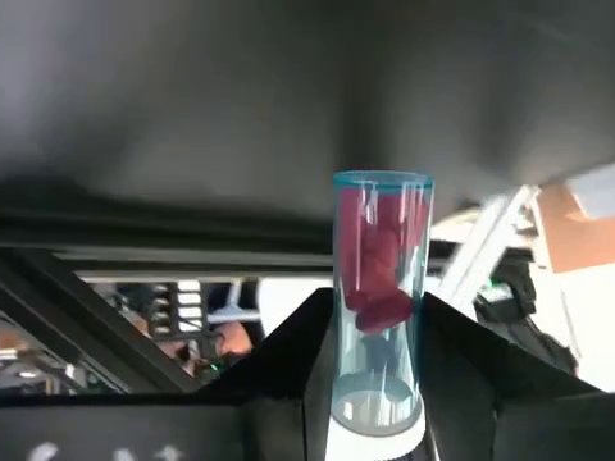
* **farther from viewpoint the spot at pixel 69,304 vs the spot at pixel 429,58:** the spot at pixel 69,304
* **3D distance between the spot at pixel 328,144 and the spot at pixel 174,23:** 3 in
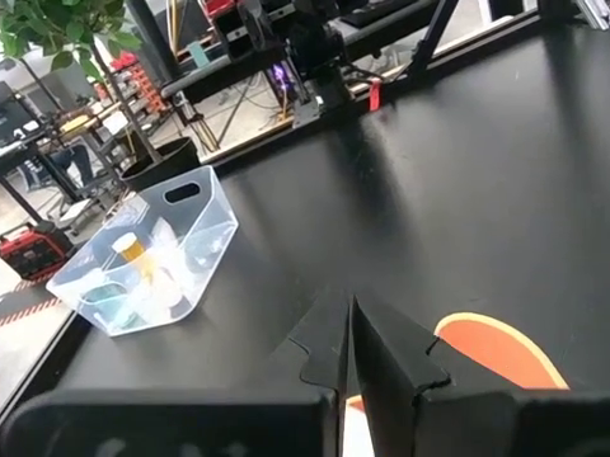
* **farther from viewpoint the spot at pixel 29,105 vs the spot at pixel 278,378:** the spot at pixel 29,105
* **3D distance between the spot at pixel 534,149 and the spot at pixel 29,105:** 148 in
